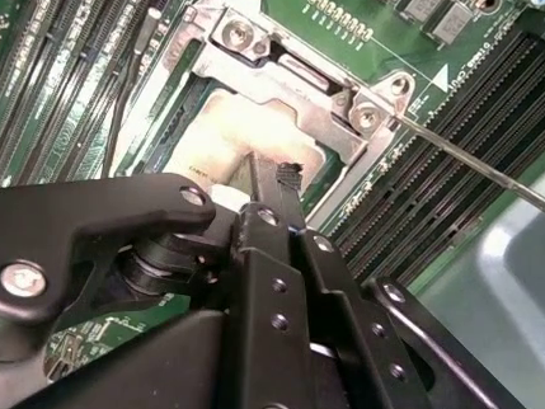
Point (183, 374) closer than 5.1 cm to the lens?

No.

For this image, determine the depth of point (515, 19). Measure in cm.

Roughly 15.1 cm.

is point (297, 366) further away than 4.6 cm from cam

Yes.

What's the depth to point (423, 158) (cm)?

Roughly 16.8 cm.

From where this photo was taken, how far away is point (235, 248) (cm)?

Roughly 10.8 cm.

